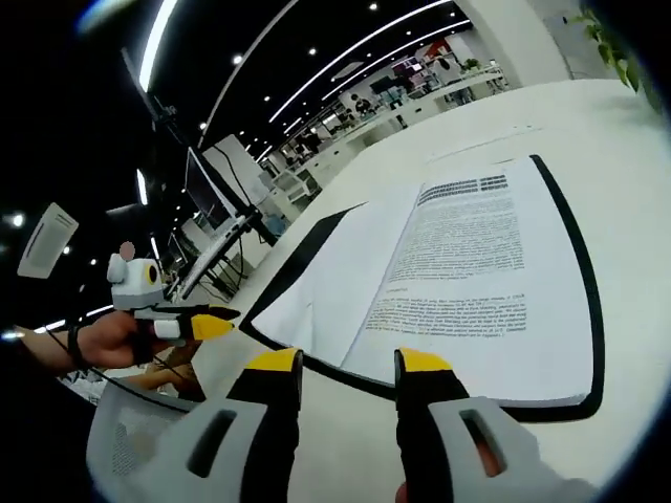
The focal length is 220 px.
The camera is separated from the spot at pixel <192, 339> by 208 mm.
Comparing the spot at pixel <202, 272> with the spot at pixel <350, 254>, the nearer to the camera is the spot at pixel <350, 254>.
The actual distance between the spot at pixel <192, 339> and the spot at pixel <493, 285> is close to 310 mm.
